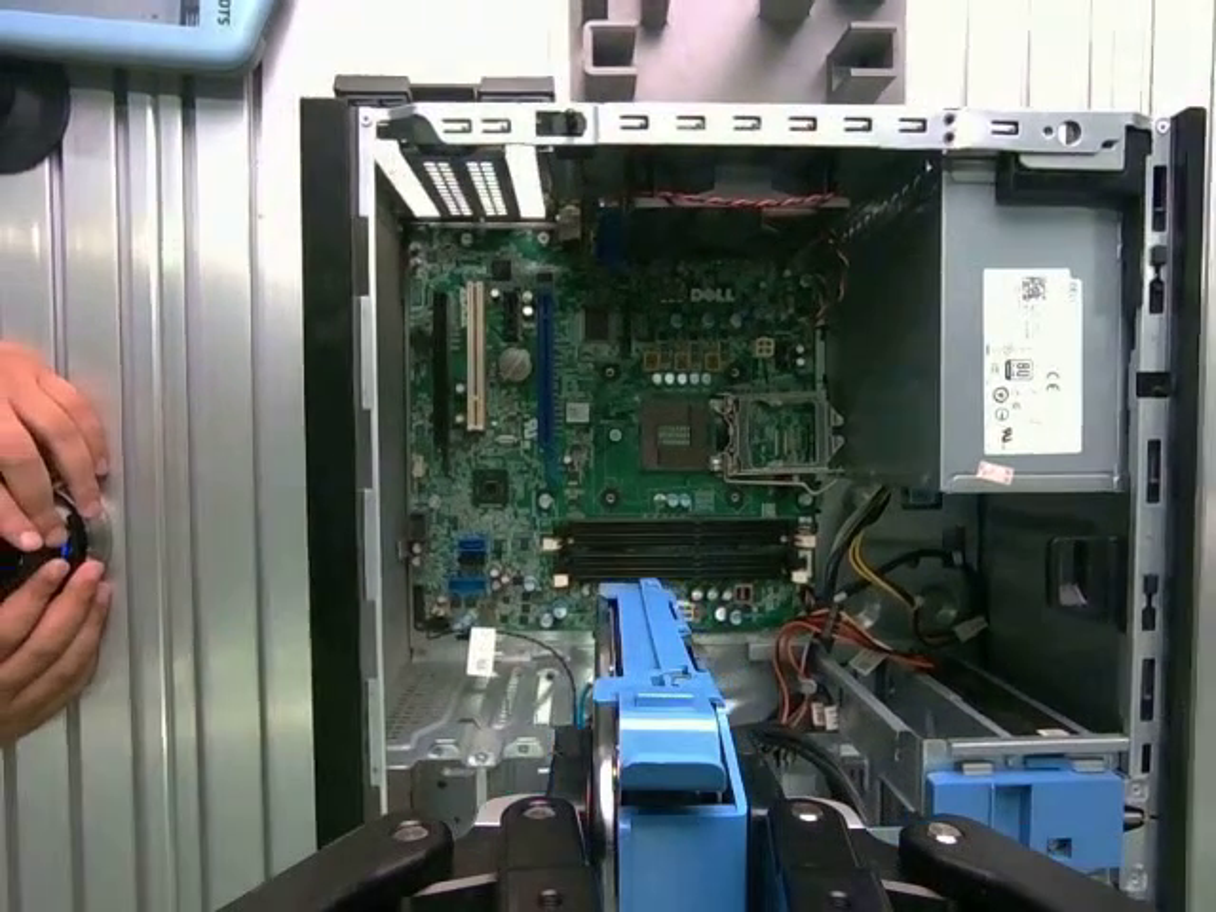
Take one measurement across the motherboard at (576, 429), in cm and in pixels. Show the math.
Actual span ≈ 25.0 cm
Edge pixels: (409, 429), (836, 429)
Apparent span = 836 − 409 = 427 px
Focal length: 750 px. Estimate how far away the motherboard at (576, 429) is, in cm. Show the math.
Distance = focal length × actual span ÷ apparent span = 750 × 25.0 ÷ 427 = 43.9 cm
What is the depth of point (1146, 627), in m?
0.311
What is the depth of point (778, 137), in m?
0.292
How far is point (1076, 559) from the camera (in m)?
0.324
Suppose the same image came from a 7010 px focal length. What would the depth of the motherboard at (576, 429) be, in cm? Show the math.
Distance = focal length × actual span ÷ apparent span = 7010 × 25.0 ÷ 427 = 410.4 cm
